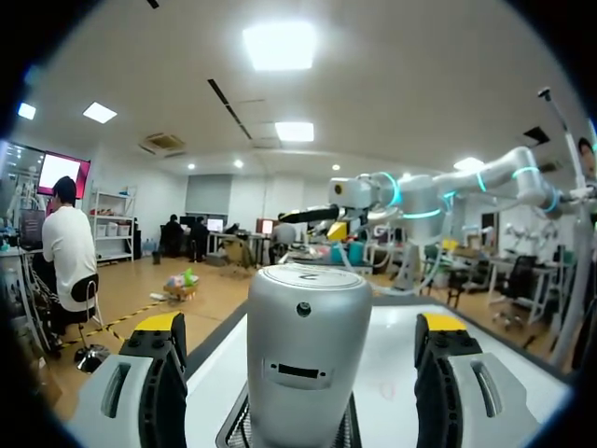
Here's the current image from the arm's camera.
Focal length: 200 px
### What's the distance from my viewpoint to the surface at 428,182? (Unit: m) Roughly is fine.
0.40 metres.

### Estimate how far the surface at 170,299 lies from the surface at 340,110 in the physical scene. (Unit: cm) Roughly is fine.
337 centimetres.

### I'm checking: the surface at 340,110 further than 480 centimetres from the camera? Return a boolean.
False

